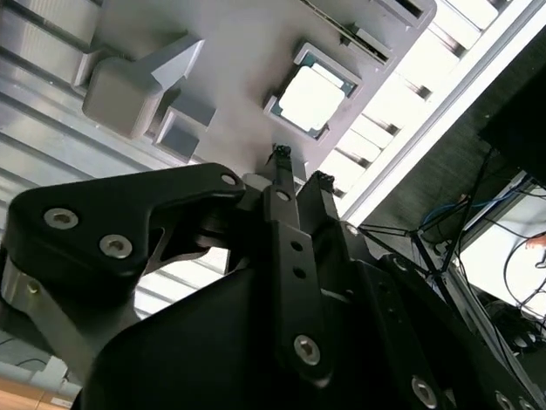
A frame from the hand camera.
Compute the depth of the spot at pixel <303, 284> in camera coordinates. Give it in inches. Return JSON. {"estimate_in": 3.1}
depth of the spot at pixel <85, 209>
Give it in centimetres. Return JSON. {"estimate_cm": 7.5}
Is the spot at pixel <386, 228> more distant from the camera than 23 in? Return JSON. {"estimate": true}
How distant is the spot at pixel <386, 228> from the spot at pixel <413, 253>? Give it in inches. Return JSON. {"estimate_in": 5.8}
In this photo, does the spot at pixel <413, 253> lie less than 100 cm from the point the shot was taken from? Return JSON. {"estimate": false}
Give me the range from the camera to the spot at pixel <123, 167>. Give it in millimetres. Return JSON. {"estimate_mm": 338}
